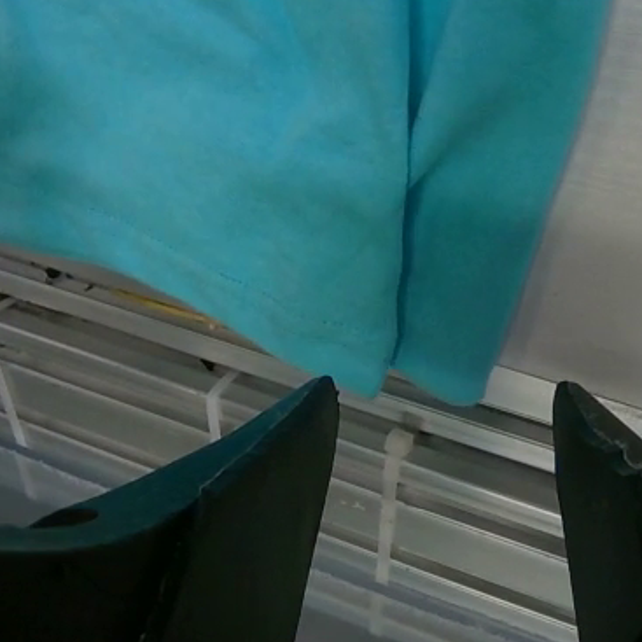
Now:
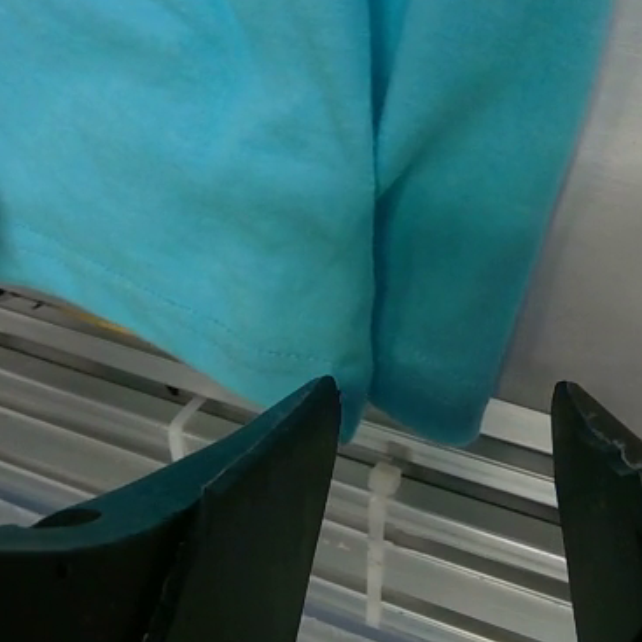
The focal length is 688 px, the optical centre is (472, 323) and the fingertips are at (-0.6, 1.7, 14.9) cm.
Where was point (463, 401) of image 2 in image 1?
[471, 367]
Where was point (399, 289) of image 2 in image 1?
[421, 269]
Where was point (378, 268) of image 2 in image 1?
[406, 248]
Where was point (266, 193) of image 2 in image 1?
[315, 182]
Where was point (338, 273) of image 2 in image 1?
[371, 253]
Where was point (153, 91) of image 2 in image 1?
[224, 98]
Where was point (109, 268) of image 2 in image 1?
[172, 246]
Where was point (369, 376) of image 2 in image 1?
[393, 344]
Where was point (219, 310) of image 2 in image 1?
[267, 283]
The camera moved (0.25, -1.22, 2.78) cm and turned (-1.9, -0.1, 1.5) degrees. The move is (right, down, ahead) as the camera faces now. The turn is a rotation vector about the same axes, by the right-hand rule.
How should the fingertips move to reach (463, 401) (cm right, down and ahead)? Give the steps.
In image 1: (471, 367)
Lens distortion: small
With the camera's turn undone = (471, 367) rotated by (1.9, 0.1, -1.5) degrees = (473, 344)
Shift in y = 344 - 401 = -57 px
Pixels from centre = 344 - 323 = 21 px
Depth = (focal length * move down - pixels from centre * move ahead) / shift = (688 * (-1.22) - 21 * 2.78) / (-57) = (-839.36 - 58.38) / (-57) = -897.74 / (-57) = 15.7 cm
Right of the camera = (x - centre x) * depth / focal length = (463 - 472) * 15.7 / 688 = -0.2 cm
Down from the camera = (y - centre y) * depth / focal length = (401 - 323) * 15.7 / 688 = 1.8 cm
Offset = (right, down, depth) - fingertips = (-0.2, 1.8, 15.7) - (-0.6, 1.7, 14.9) = (0.4, 0.1, 0.8) cm
Is that point where the fingertips would close? yes
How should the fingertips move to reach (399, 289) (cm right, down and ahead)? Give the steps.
In image 1: (421, 269)
Lens distortion: small
With the camera's turn undone = (421, 269) rotated by (1.9, 0.1, -1.5) degrees = (420, 247)
Shift in y = 247 - 289 = -42 px
Pixels from centre = 247 - 323 = -76 px
Depth = (focal length * move down - pixels from centre * move ahead) / shift = (688 * (-1.22) - (-76) * 2.78) / (-42) = (-839.36 - (-211.28)) / (-42) = -628.08 / (-42) = 15.0 cm
Right of the camera = (x - centre x) * depth / focal length = (399 - 472) * 15.0 / 688 = -1.6 cm
Down from the camera = (y - centre y) * depth / focal length = (289 - 323) * 15.0 / 688 = -0.7 cm
Offset = (right, down, depth) - fingertips = (-1.6, -0.7, 15.0) - (-0.6, 1.7, 14.9) = (-1.0, -2.4, 0.1) cm
Is that point where the fingertips would close? no
